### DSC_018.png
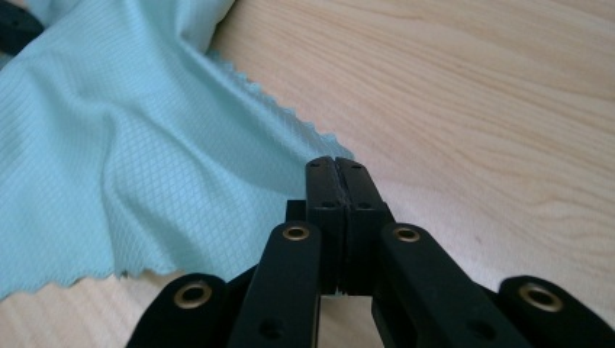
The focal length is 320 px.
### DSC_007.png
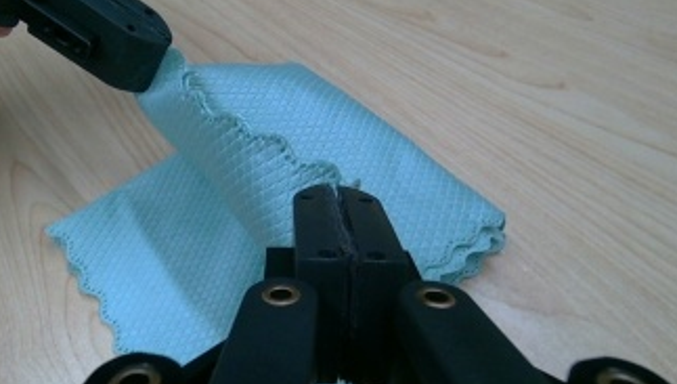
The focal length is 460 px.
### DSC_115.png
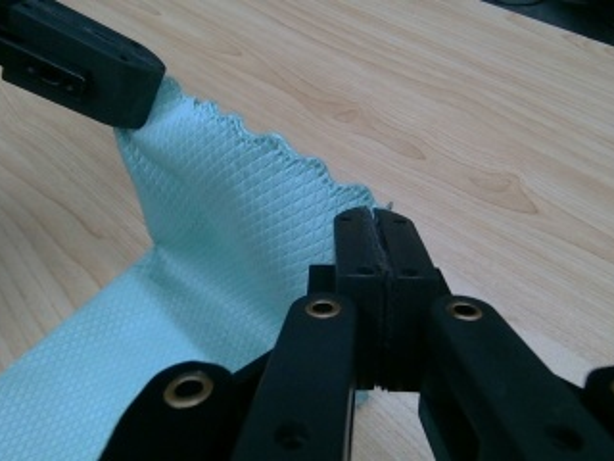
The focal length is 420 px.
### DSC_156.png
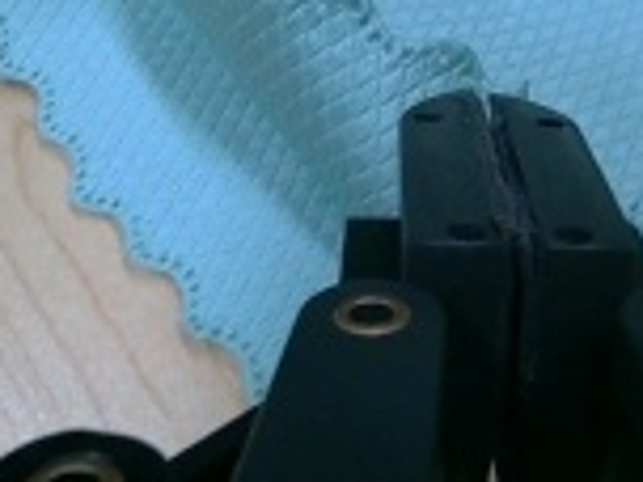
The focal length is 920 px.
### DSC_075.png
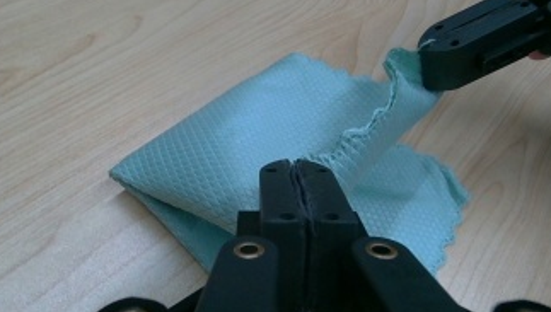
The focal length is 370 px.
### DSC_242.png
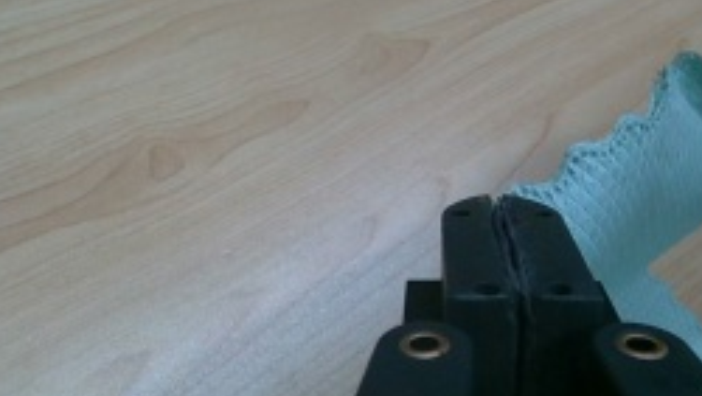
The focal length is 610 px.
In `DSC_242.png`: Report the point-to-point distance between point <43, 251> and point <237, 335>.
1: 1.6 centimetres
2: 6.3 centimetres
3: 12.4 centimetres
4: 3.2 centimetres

2: 6.3 centimetres

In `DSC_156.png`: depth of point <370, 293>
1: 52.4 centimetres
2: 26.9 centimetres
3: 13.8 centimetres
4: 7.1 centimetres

4: 7.1 centimetres

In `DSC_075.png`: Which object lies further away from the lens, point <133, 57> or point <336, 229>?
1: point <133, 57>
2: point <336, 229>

1: point <133, 57>

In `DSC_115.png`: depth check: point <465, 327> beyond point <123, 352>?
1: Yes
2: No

2: No

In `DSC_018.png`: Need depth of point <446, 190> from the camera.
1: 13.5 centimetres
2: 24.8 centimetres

1: 13.5 centimetres

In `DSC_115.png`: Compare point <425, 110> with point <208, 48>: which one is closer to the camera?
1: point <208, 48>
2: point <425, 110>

2: point <425, 110>

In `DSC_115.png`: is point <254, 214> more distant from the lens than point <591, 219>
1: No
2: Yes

1: No

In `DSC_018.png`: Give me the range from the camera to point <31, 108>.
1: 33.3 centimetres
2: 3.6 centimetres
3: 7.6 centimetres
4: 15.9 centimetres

4: 15.9 centimetres

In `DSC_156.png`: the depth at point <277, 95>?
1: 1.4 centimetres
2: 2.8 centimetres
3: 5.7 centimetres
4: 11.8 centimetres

4: 11.8 centimetres

